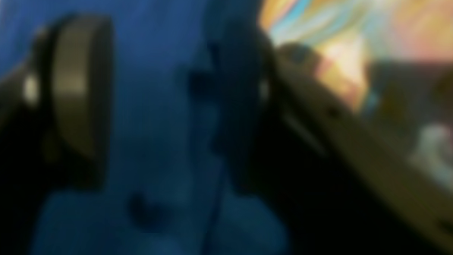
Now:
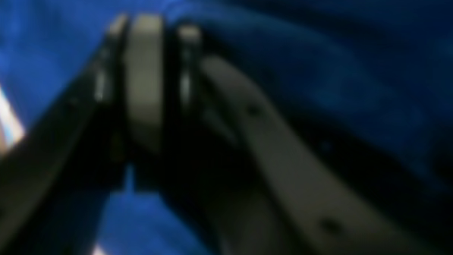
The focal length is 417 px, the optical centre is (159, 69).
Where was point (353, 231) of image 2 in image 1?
on the gripper
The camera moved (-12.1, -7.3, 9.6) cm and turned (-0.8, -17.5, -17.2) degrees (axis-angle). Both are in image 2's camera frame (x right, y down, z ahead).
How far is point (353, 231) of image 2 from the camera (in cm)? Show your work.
In image 1: it moves with the camera, so can't triangulate
Depth by eye ≈ 5.5 cm
